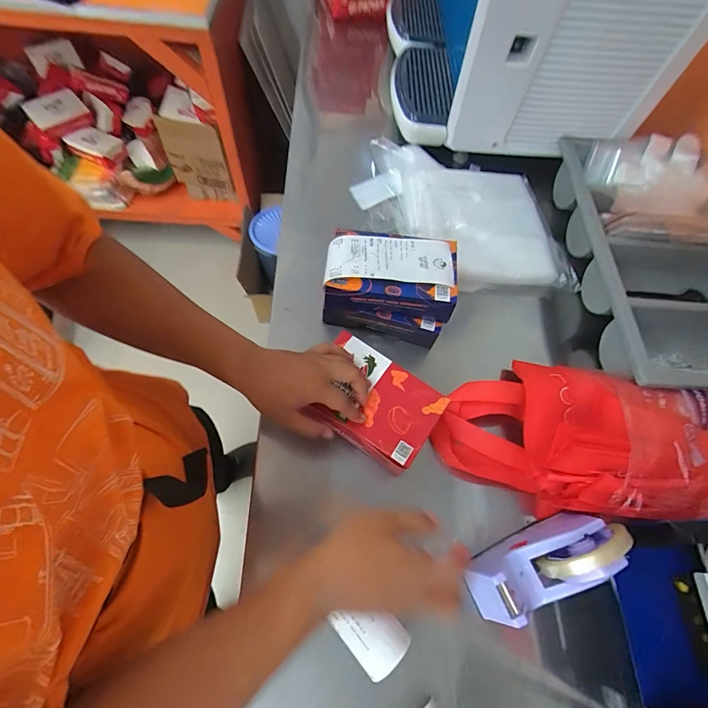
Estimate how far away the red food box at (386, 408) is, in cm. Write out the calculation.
Edge pixels: (334, 340), (442, 413)
Real size ≈ 17.2 cm
Size in the image = sqrt((442 - 334)^2 + (413 - 340)^2) = 130 px
Focal length ≈ 380 px
Depth = focal length * real size / size in the image = 380 * 17.2 / 130 = 50.3 cm
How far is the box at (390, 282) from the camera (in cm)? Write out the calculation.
Edge pixels: (324, 273), (457, 283)
Real size ≈ 18.9 cm
Size in the image = sqrt((457 - 324)^2 + (283 - 273)^2) = 133 px
Depth = focal length * real size / size in the image = 380 * 18.9 / 133 = 54.0 cm
